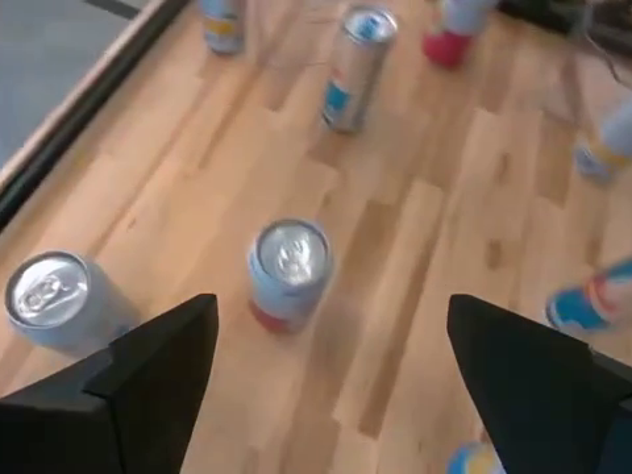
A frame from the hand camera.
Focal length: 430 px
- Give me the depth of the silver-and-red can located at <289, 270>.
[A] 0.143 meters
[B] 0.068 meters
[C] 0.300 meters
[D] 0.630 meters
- C
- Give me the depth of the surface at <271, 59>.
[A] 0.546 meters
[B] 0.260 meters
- A
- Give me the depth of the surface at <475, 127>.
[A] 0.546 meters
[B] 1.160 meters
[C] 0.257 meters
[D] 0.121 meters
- A
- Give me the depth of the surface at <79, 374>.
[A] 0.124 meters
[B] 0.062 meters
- B
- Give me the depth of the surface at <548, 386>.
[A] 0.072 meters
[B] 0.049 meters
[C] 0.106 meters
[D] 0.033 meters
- A
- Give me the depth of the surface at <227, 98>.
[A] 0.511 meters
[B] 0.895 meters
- A
